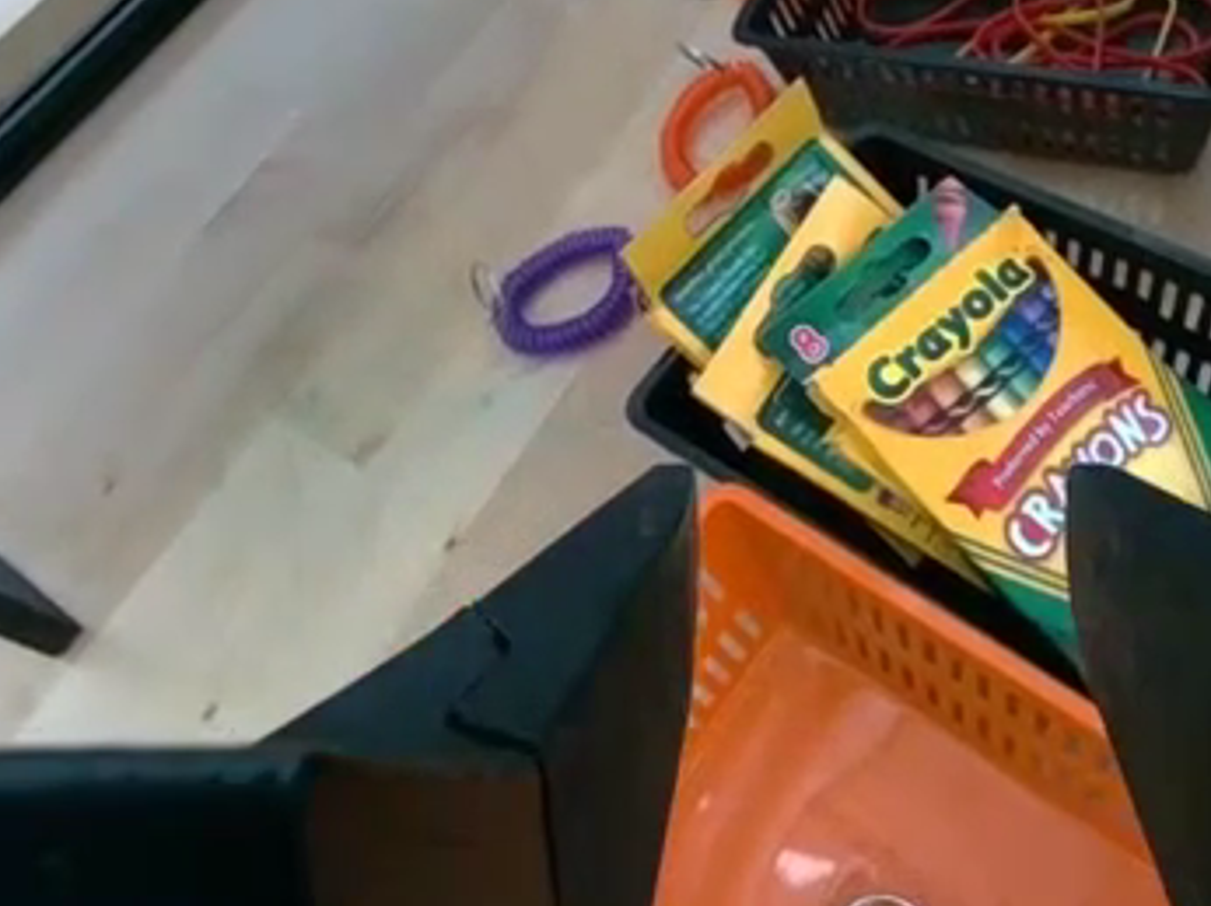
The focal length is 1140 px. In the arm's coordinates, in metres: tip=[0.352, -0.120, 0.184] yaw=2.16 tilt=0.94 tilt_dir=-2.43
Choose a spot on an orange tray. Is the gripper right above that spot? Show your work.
Orange tray: pixel (869, 767)
Spot straight below the gripper: (954, 817)
Error right in the image ≈ -0.020 m
Error up in the image ≈ 0.012 m
Image right, in the arm's axes = (cos(yaw), sin(yaw)) = (cos(2.16), sin(2.16)) = (-0.556, 0.831)
Image up, in the arm's axes = (-sin(yaw), cos(yaw)) = (-0.831, -0.556)
Move = error right × image right + error up × image up = -0.020 × (-0.556, 0.831) + 0.012 × (-0.831, -0.556) = (0.001, -0.023) m
New position = tip + move = (0.352, -0.120) + (0.001, -0.023) = (0.353, -0.143) m
Distance to move = √(0.001² + (-0.023)²) = 0.023 m
Lined up (within 0.02 m)? 0.023 ≥ 0.02, so no
